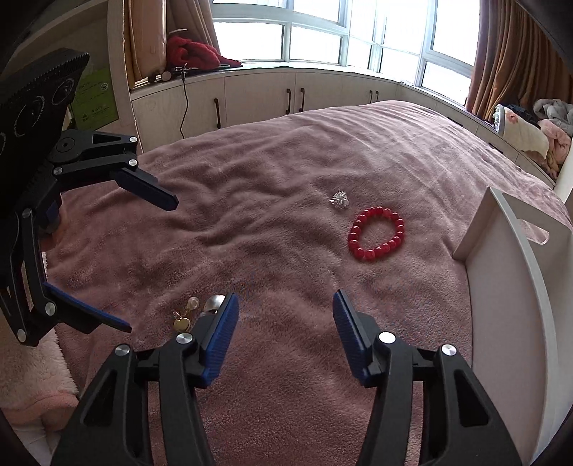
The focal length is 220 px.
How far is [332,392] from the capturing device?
11.3cm

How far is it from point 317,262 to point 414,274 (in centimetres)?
9.0

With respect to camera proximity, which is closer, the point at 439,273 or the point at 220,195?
the point at 439,273

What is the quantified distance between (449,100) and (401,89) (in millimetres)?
654

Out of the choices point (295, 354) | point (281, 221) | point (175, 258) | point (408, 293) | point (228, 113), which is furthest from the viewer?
point (228, 113)

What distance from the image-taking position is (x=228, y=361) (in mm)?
127

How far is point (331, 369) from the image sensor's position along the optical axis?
0.125m

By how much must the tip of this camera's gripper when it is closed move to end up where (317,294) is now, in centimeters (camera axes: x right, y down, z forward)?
(2.3, 0.6, 3.6)

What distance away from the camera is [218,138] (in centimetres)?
32.3

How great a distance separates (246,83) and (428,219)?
830 mm

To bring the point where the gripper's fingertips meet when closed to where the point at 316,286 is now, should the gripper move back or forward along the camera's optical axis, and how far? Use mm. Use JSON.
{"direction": "forward", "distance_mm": 40}

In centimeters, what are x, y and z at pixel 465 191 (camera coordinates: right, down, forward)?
(28.8, -7.4, 26.1)

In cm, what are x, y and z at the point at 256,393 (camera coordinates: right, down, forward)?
(-1.9, 9.7, 11.3)

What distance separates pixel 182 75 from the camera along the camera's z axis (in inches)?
21.14

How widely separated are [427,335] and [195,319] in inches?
7.18

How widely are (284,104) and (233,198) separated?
2.841 feet

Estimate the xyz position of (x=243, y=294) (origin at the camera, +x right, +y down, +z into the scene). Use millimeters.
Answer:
(-33, 44, 166)

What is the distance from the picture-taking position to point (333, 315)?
0.381ft

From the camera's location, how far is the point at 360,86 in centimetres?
106.4

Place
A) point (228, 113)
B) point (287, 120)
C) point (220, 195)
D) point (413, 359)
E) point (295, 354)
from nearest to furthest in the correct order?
1. point (413, 359)
2. point (295, 354)
3. point (220, 195)
4. point (287, 120)
5. point (228, 113)

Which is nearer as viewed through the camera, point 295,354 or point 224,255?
point 295,354

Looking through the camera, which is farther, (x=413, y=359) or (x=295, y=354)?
(x=295, y=354)

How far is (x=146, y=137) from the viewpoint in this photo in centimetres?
59.6

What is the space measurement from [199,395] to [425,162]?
426 millimetres

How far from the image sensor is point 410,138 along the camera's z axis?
0.372 meters

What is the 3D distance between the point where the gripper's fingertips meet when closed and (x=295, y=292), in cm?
3.9

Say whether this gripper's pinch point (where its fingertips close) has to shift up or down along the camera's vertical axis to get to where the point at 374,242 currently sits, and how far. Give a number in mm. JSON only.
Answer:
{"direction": "up", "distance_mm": 33}
